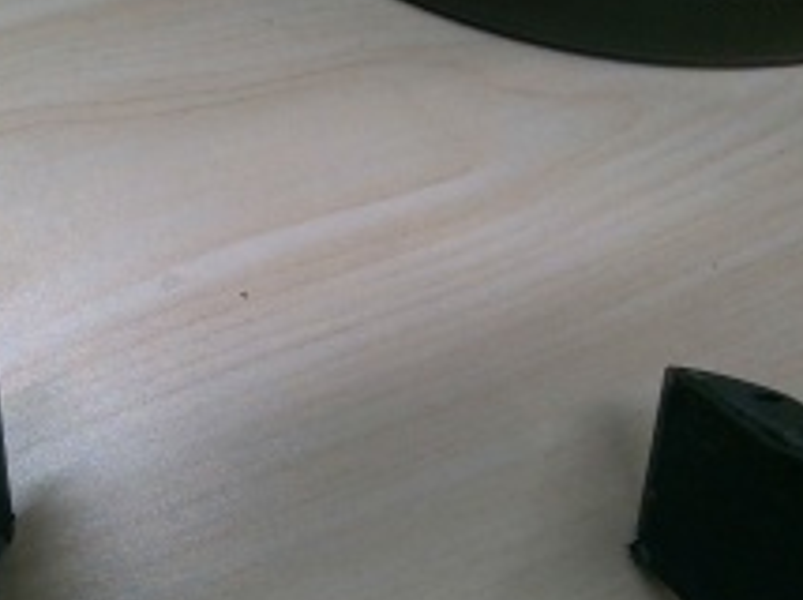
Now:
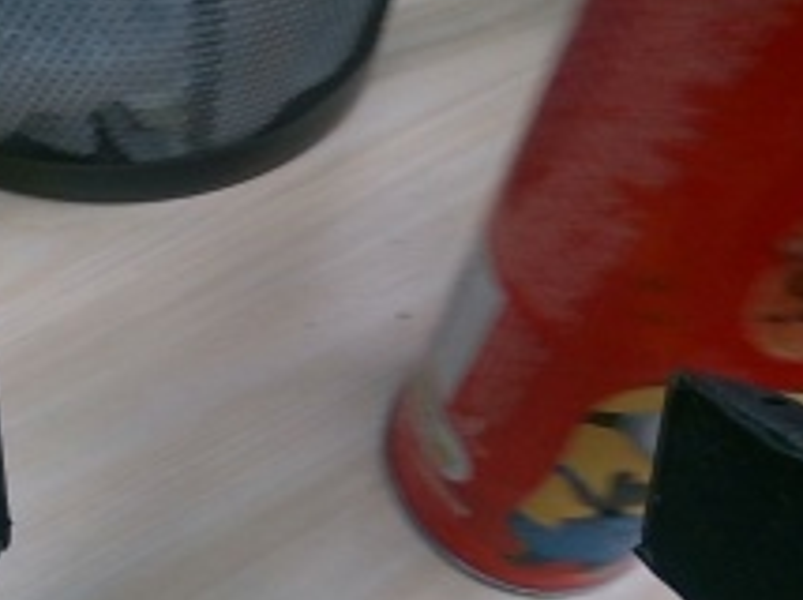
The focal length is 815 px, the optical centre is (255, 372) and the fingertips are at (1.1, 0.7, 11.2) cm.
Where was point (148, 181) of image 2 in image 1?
[712, 29]
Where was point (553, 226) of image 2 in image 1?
out of view
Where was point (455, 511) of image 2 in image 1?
out of view
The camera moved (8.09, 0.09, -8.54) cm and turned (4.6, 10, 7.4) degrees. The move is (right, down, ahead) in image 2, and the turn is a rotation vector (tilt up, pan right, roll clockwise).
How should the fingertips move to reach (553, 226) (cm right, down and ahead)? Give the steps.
Match in image 1: out of view, so can't triangulate
Depth: about 12.8 cm
Right of the camera = (x - centre x) * depth / focal length = (553 - 255) * 12.8 / 815 = 4.7 cm
Down from the camera = (y - centre y) * depth / focal length = (226 - 372) * 12.8 / 815 = -2.3 cm
Offset = (right, down, depth) - fingertips = (4.7, -2.3, 12.8) - (1.1, 0.7, 11.2) = (3.6, -3.0, 1.6) cm
Between the fingers? no
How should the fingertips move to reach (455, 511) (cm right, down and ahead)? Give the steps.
Match in image 1: out of view, so can't triangulate
Depth: about 17.9 cm
Right of the camera = (x - centre x) * depth / focal length = (455 - 255) * 17.9 / 815 = 4.4 cm
Down from the camera = (y - centre y) * depth / focal length = (511 - 372) * 17.9 / 815 = 3.1 cm
Offset = (right, down, depth) - fingertips = (4.4, 3.1, 17.9) - (1.1, 0.7, 11.2) = (3.3, 2.4, 6.7) cm
Between the fingers? no
